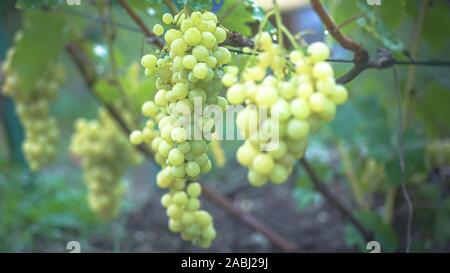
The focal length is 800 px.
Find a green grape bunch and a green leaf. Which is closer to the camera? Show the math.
Green grape bunch: pixel (176, 115), depth ≈ 77.4 cm
Green leaf: pixel (38, 46), depth ≈ 120.5 cm
Comparison: 77.4 < 120.5
Closer: green grape bunch
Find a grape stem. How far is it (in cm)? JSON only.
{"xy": [148, 154], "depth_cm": 118.5}
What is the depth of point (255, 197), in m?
1.622
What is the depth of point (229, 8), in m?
0.892
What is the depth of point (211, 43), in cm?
76.4
